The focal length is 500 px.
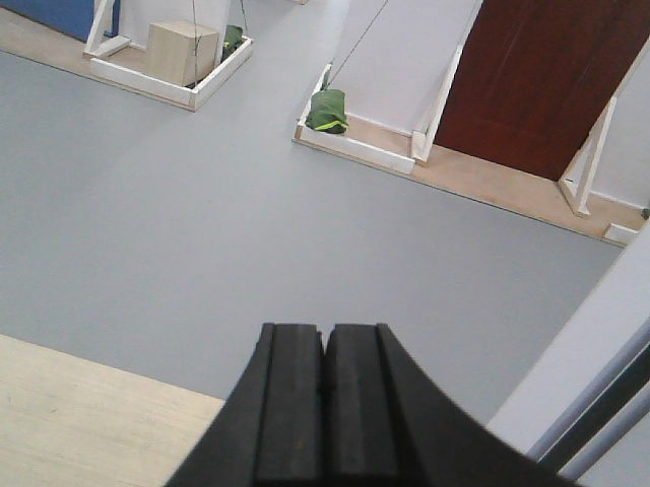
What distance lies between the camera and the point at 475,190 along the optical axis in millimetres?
2688

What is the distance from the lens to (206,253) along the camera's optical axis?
5.529ft

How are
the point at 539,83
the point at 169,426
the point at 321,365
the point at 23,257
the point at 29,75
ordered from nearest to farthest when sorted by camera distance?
the point at 321,365 < the point at 169,426 < the point at 23,257 < the point at 29,75 < the point at 539,83

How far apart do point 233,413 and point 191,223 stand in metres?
1.767

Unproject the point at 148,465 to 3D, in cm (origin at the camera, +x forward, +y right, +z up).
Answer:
(105.9, -36.6, -50.0)

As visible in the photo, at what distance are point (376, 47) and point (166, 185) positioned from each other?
1.489 meters

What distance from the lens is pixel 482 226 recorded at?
2.394 meters

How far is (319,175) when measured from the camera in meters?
2.354

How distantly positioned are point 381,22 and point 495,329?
5.773ft

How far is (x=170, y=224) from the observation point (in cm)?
175.3

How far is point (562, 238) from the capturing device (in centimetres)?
252.2

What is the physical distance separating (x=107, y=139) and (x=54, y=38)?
43.57 inches

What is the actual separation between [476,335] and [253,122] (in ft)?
5.134

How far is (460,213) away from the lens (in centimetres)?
244.7

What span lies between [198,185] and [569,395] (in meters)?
1.844

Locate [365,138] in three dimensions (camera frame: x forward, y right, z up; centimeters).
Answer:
(280.3, 22.7, 49.1)

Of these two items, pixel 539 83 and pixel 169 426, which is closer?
pixel 169 426

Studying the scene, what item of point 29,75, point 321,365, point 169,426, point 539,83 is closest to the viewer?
point 321,365

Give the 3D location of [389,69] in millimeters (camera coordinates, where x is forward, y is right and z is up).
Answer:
(2846, 367, 886)

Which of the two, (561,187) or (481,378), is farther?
(561,187)

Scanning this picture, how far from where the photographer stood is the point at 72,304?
1.363 metres

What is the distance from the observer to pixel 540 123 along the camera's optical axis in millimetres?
2901

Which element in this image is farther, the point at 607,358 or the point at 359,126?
the point at 359,126
